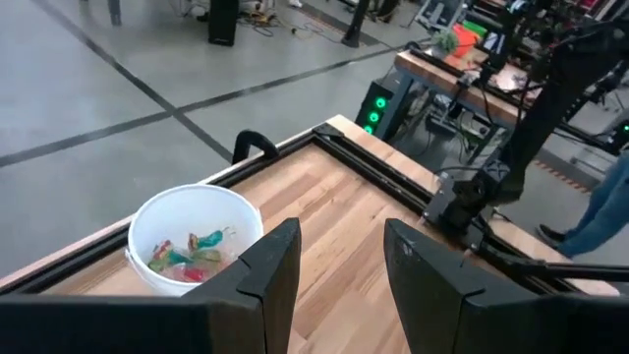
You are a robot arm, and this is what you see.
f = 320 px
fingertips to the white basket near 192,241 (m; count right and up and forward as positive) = -0.176, -0.165, +0.270
